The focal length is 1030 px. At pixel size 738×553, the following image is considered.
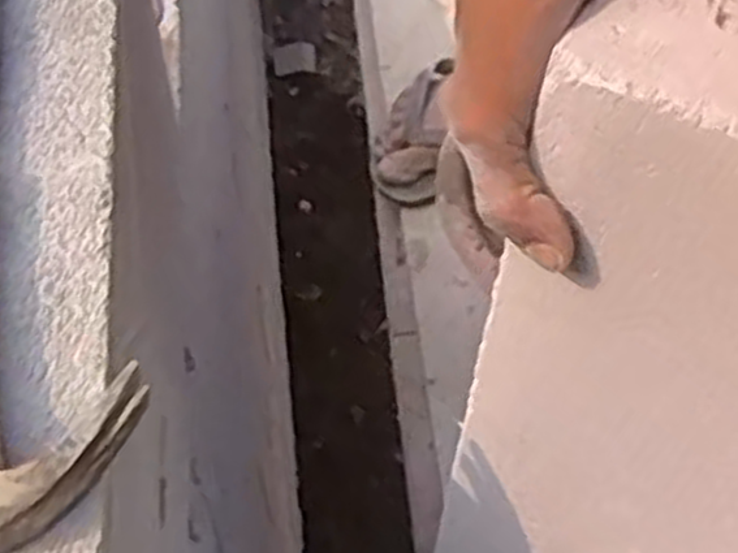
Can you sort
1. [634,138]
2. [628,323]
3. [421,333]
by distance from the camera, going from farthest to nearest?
[421,333] → [628,323] → [634,138]

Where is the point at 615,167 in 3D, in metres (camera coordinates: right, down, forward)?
(0.077, -0.034, 0.317)

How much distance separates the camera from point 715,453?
1.254 feet

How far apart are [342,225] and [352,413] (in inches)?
20.31

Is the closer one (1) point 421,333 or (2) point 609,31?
(2) point 609,31

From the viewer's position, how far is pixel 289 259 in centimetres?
271.3

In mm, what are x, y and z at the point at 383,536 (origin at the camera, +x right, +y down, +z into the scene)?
(37, 613, 2450)

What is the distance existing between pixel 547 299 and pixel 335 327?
227.4 cm

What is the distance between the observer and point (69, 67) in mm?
425

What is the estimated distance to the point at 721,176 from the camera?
0.985 feet

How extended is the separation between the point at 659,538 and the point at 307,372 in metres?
2.185

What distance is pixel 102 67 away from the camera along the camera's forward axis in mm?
427

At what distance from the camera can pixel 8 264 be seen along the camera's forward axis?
370 millimetres

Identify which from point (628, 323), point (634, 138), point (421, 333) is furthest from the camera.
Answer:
point (421, 333)

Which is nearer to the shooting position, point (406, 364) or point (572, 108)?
point (572, 108)

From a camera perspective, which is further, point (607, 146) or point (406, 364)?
point (406, 364)

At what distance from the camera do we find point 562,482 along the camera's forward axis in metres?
0.439

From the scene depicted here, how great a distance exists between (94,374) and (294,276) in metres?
2.341

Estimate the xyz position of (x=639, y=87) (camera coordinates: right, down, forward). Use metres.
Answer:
(0.080, -0.055, 0.298)

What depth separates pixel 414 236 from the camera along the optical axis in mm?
962

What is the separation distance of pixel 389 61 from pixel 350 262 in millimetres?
1647

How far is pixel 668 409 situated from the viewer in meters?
0.381

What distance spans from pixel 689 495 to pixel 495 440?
83mm
